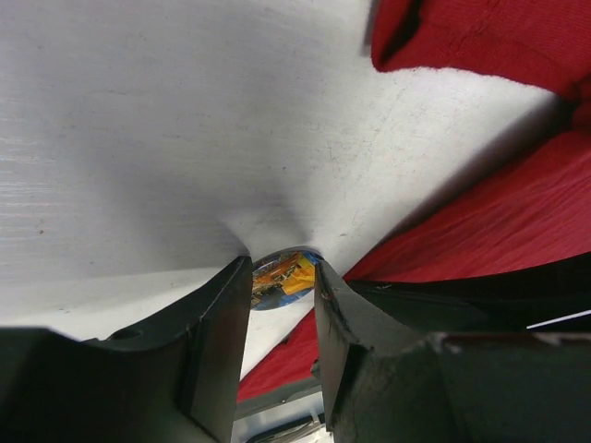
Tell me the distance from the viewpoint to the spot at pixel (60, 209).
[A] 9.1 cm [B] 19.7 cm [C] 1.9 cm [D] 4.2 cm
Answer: A
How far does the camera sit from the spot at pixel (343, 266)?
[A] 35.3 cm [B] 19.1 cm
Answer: B
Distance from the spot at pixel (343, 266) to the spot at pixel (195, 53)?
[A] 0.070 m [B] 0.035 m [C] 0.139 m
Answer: C
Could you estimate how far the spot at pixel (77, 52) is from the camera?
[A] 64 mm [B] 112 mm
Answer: A
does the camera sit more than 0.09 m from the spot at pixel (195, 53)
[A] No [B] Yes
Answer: A
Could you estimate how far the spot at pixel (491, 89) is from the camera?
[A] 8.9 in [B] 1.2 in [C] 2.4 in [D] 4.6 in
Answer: D
